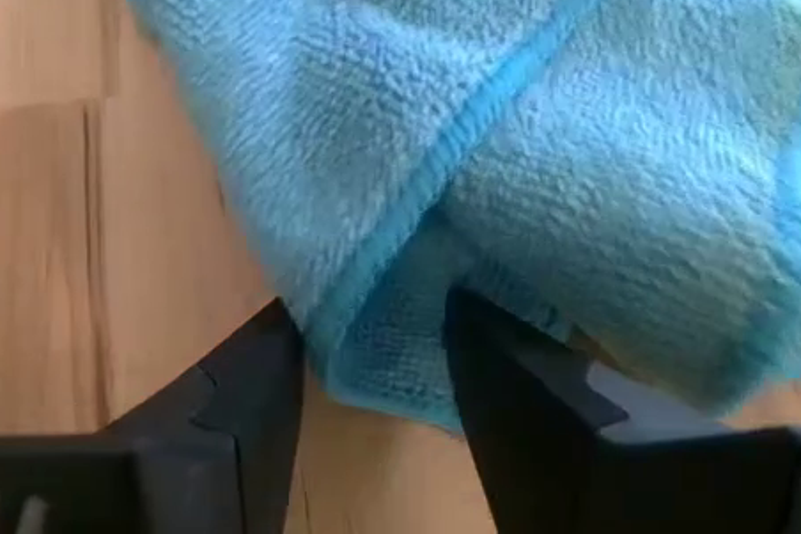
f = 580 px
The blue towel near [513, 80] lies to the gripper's right.
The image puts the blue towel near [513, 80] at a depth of 10 cm.
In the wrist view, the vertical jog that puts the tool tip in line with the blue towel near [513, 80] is 4 cm up.
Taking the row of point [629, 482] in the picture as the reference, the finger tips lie above it.
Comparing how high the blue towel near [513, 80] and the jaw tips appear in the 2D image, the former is higher.
